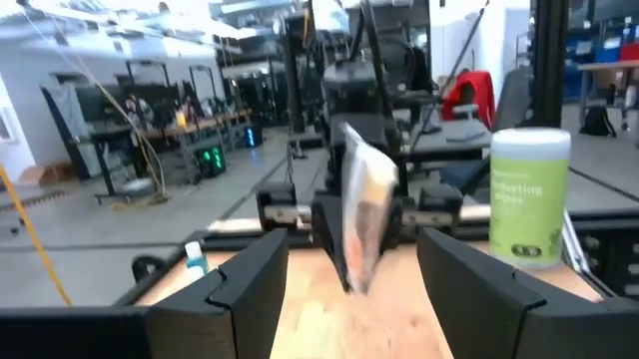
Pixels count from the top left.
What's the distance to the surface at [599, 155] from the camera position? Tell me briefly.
The surface at [599, 155] appears at a camera distance of 3.926 metres.
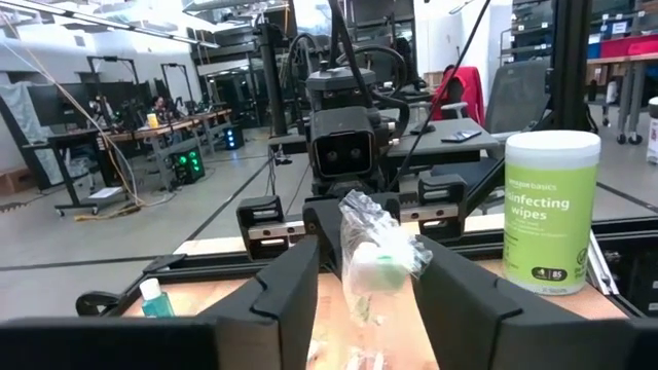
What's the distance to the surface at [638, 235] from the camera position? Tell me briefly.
The surface at [638, 235] appears at a camera distance of 0.539 metres.
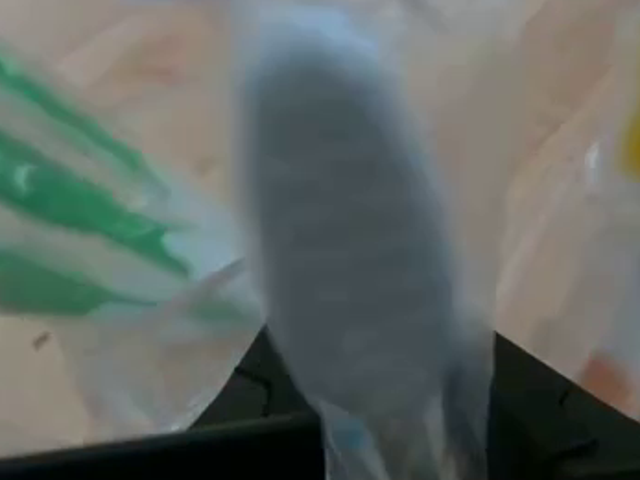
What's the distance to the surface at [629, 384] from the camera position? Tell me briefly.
The surface at [629, 384] appears at a camera distance of 0.211 metres.
